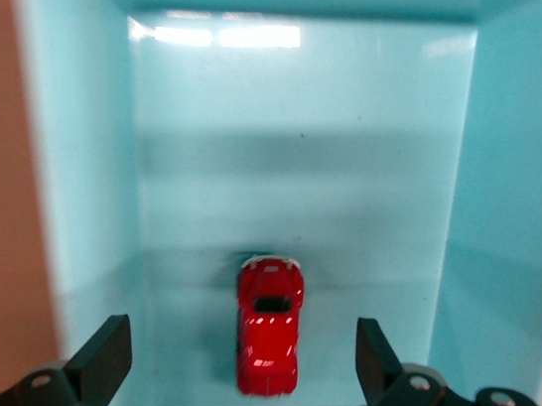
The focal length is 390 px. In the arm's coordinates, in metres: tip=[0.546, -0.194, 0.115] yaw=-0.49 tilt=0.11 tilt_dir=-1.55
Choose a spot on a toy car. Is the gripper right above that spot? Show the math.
Toy car: at (271, 291)
Going straight down, the gripper lands at: (246, 238)
Offset right in the image ≈ 0.015 m
Offset up in the image ≈ -0.018 m
Image right, in the arm's axes = (cos(yaw), sin(yaw)) = (cos(-0.49), sin(-0.49)) = (0.882, -0.471)
Image up, in the arm's axes = (-sin(yaw), cos(yaw)) = (0.471, 0.882)
Move = offset right · image right + offset up · image up = 0.015 · (0.882, -0.471) + (-0.018) · (0.471, 0.882) = (0.005, -0.023) m
Goal = tip + move = (0.546, -0.194) + (0.005, -0.023) = (0.551, -0.217) m
Length of the move = √(0.005² + (-0.023)²) = 0.024 m
Lined up (within 0.02 m)? 0.024 ≥ 0.02, so no
